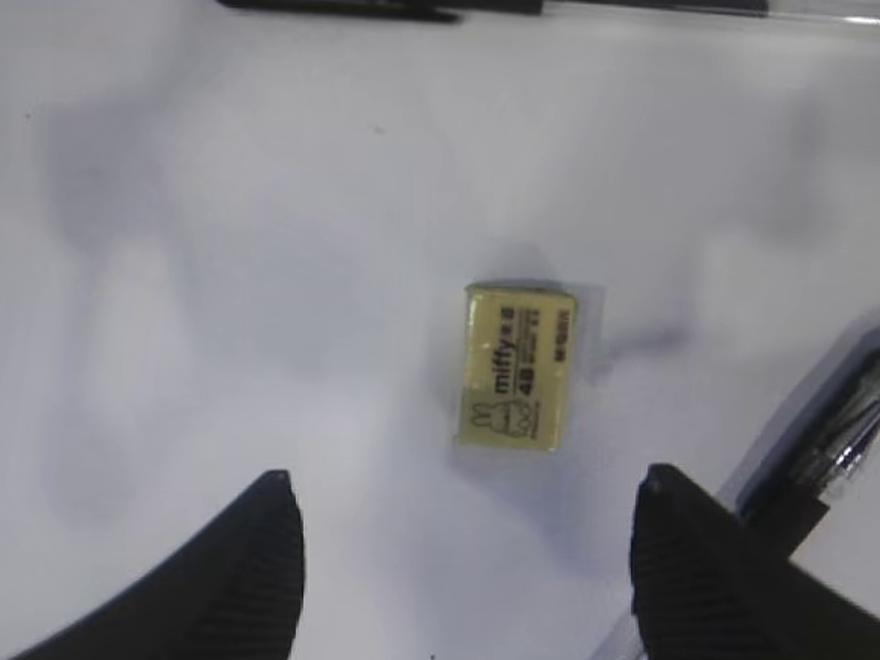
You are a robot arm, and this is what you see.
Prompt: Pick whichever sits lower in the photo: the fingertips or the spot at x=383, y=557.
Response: the spot at x=383, y=557

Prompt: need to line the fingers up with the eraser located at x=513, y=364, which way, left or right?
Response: right

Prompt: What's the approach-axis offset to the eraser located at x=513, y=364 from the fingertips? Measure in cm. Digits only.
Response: 3.2

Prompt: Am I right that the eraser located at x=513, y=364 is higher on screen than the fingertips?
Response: yes

